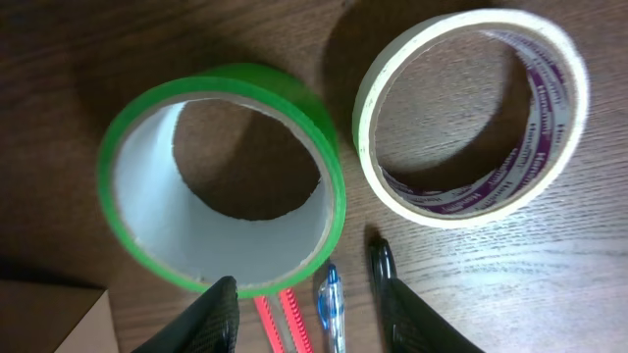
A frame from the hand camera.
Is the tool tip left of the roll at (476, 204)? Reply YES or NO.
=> YES.
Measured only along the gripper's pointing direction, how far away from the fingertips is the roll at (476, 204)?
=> 58 mm.
